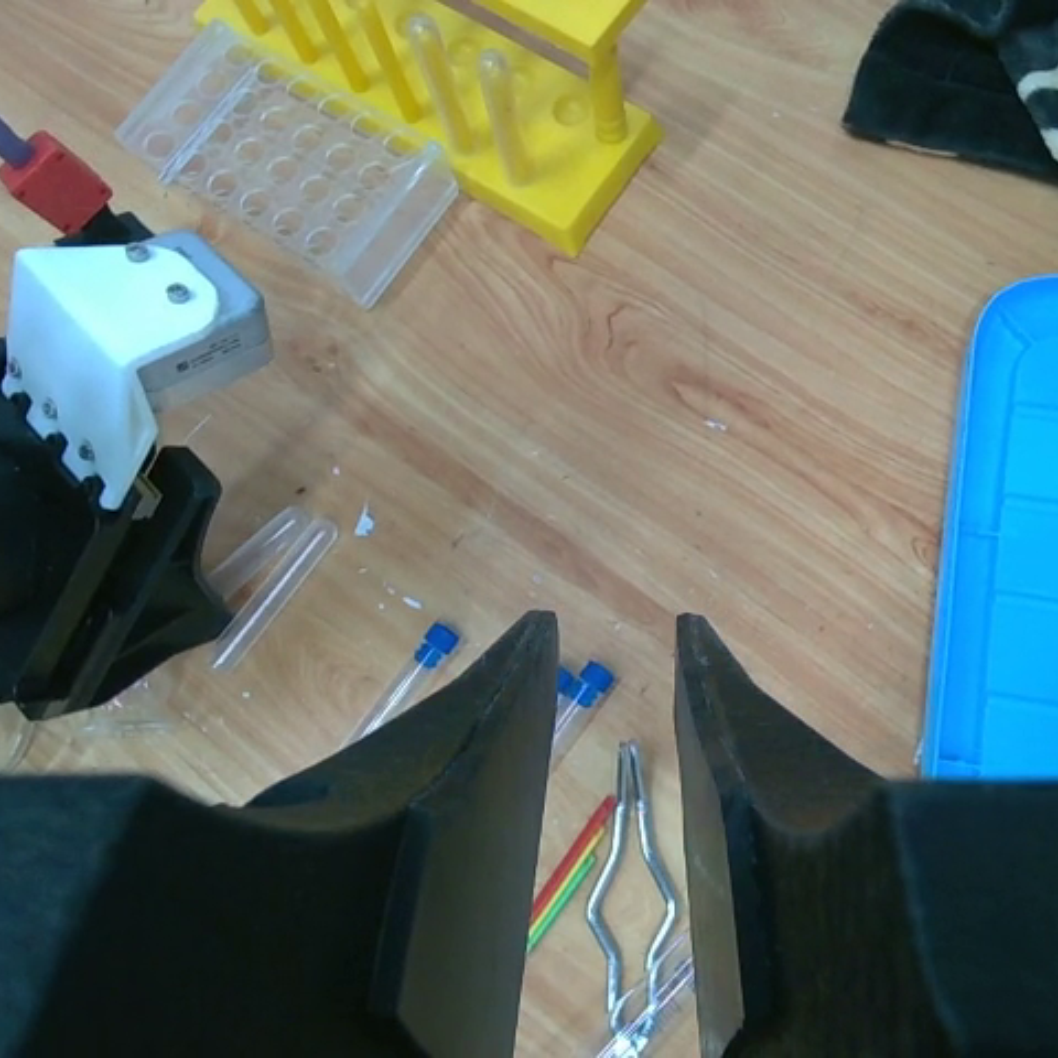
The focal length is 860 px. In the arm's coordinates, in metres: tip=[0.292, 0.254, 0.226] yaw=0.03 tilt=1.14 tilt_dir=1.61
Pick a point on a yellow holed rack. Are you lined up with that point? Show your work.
Yellow holed rack: at (541, 133)
Where the gripper would land if lowered straight down: (644, 708)
Gap right in the image ≈ -0.048 m
Gap up in the image ≈ 0.264 m
Image right, in the arm's axes = (cos(yaw), sin(yaw)) = (cos(0.03), sin(0.03)) = (1.000, 0.030)
Image up, in the arm's axes = (-sin(yaw), cos(yaw)) = (-0.030, 1.000)
Move = gap right · image right + gap up · image up = -0.048 · (1.000, 0.030) + 0.264 · (-0.030, 1.000) = (-0.056, 0.263) m
Target = tip + move = (0.292, 0.254) + (-0.056, 0.263) = (0.236, 0.517) m
Distance to move = √((-0.056)² + 0.263²) = 0.269 m
Lined up (within 0.02 m)? 0.269 ≥ 0.02, so no
